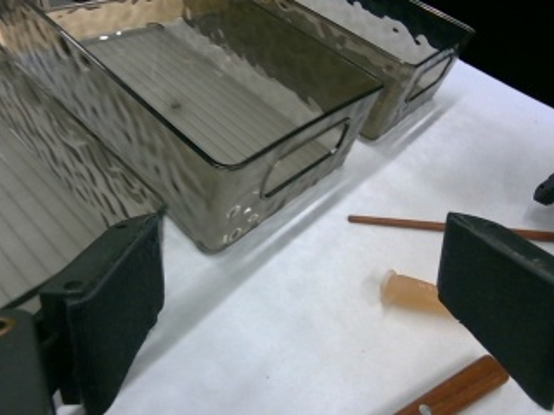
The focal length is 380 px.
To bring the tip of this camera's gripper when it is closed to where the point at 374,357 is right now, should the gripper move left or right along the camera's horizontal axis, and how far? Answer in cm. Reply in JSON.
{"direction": "right", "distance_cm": 4.7}

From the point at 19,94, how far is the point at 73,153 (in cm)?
5.2

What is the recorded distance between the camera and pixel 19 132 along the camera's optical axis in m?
0.24

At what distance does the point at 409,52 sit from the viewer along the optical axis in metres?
0.42

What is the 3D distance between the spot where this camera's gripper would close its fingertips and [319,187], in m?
0.18

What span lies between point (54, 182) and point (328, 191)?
7.39 inches

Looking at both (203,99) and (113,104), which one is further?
(203,99)

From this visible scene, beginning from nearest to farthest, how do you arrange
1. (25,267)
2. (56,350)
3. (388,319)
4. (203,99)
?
(56,350)
(25,267)
(388,319)
(203,99)

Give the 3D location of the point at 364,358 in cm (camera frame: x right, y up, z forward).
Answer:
(4.8, -8.4, 20.9)

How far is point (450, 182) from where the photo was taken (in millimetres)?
331

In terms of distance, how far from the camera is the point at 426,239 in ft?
0.92

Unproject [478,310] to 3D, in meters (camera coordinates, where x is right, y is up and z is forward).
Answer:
(0.045, -0.023, 0.084)

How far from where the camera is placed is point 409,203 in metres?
0.30

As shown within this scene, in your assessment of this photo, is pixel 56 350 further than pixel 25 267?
No

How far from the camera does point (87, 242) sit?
0.702 ft

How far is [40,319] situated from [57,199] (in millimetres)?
189

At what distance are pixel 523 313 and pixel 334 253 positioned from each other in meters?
0.18

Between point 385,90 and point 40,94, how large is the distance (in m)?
0.24

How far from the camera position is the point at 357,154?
0.33 m

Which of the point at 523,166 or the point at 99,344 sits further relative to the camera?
the point at 523,166

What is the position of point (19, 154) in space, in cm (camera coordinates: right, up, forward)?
(-16.8, 3.5, 24.2)

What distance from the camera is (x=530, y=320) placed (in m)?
0.07

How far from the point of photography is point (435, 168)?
34.0 centimetres

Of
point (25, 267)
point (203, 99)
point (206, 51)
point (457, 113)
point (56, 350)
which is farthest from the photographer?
point (457, 113)

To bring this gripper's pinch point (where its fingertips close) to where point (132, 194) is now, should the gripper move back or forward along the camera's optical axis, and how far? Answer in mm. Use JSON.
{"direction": "forward", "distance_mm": 56}

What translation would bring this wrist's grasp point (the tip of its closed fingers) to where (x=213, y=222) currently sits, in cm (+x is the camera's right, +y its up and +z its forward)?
(-4.3, 0.0, 9.2)
